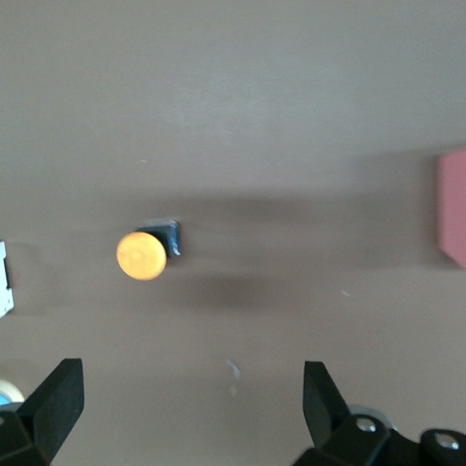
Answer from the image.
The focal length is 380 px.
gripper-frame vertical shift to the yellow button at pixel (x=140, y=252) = 2.9 centimeters up
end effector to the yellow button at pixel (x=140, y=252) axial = 14.0 centimeters
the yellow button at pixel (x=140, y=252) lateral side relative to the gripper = left
